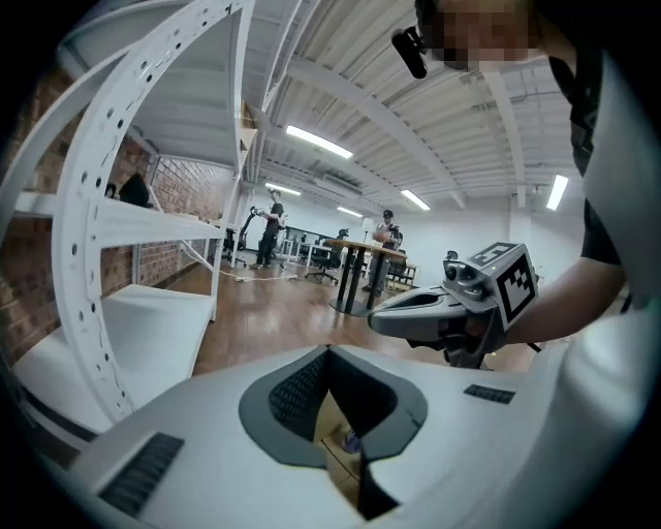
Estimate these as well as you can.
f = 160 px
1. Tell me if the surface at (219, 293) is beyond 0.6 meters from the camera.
Yes.
